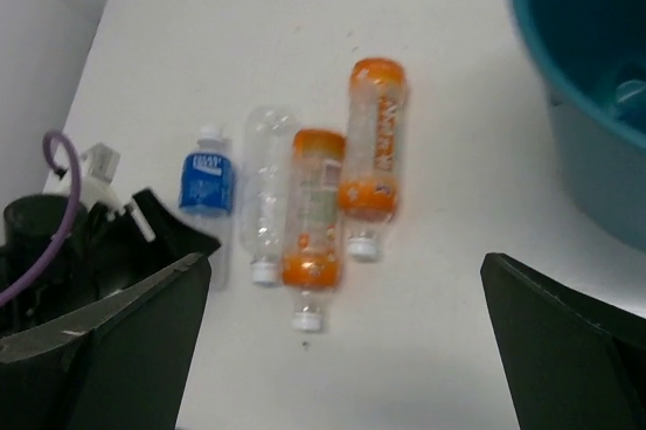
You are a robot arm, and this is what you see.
L/R offset to the white cap at (361, 247) from the tips in inches? Tell me briefly. Answer: 0.6 inches to the right, roughly.
The orange bottle at (312, 261), left or right of the fingertips, and how much in inches? Tell me briefly. Answer: Close to 1.4 inches to the left.
how far forward must the claw go to be level with the white cap at (361, 247)
I need it in inches. Answer in a sentence. Answer: I'd say 7.4 inches.
